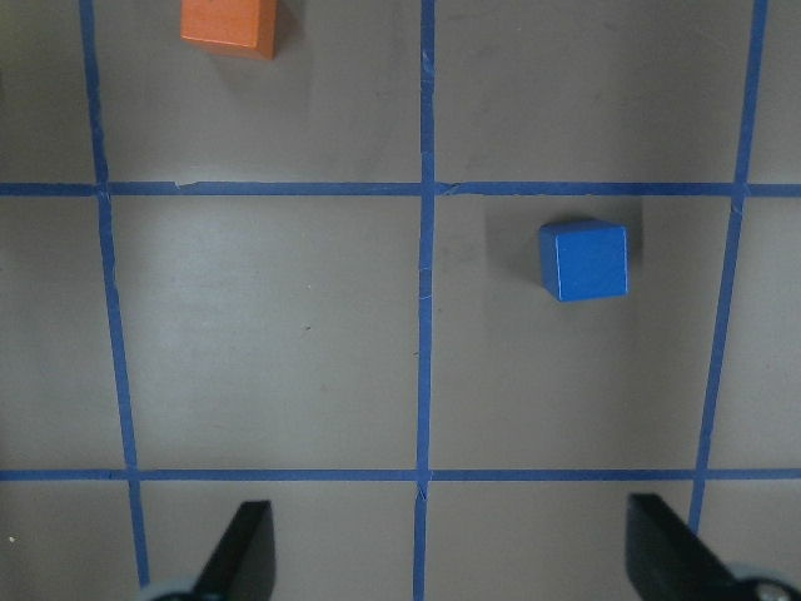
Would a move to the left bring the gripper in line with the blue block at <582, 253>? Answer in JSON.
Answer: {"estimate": false}
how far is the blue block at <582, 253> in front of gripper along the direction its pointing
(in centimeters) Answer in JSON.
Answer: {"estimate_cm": 25.4}
